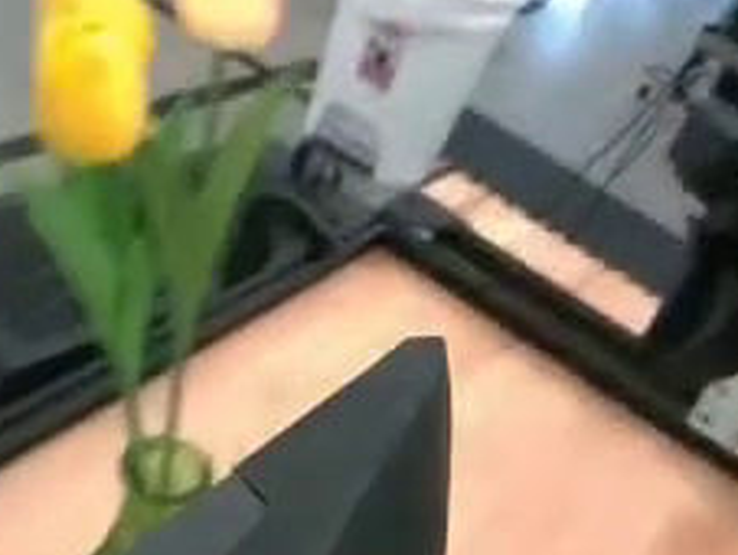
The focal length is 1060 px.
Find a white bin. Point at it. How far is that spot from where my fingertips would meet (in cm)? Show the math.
Where the fingertips would meet: at (607, 402), depth ≈ 11.0 cm
White bin: at (429, 4), depth ≈ 262.7 cm
Ahead = object depth − fingertip depth = 262.7 − 11.0 = 251.7 cm
Right of the fingertips ≈ -20.7 cm
Down from the fingertips ≈ -54.5 cm
Straight-line distance = √(ahead² + right² + down²) = √(251.7² + (-20.7)² + (-54.5)²) = 258.4 cm
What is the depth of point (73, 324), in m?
1.08
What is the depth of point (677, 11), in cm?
510.7
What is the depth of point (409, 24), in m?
2.65
